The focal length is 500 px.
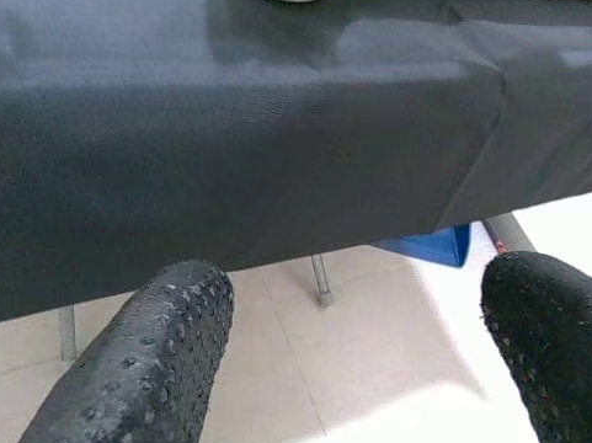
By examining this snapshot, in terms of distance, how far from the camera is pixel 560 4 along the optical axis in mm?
318

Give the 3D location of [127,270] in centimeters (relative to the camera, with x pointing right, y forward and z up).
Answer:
(-8.0, 24.3, -2.3)

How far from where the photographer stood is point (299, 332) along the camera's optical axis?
926 millimetres

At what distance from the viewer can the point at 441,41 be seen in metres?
0.247

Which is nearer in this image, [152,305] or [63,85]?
[152,305]

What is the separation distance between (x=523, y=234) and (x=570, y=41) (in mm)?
877

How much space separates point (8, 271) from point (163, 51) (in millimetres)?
113

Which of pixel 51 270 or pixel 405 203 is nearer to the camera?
pixel 51 270

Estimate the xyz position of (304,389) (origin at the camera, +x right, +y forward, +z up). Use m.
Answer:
(0.016, 0.869, -0.294)

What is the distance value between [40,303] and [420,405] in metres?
0.820

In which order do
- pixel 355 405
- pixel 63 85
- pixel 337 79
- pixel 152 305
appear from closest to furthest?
pixel 152 305 < pixel 63 85 < pixel 337 79 < pixel 355 405

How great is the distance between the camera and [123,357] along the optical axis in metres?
0.065

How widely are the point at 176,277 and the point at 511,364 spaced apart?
0.207 ft

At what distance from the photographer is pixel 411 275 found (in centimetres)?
108.0

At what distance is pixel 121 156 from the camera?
195 mm

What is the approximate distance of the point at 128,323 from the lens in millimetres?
72

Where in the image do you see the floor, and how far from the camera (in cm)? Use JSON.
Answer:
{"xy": [358, 342], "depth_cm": 95.1}

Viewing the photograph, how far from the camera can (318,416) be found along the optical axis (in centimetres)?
84.9
